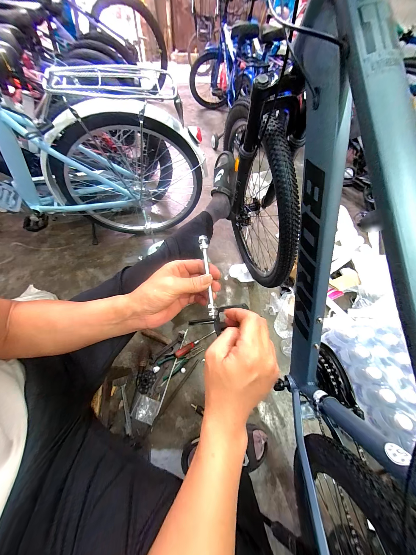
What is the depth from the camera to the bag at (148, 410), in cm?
65.7
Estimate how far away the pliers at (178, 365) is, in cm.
74.3
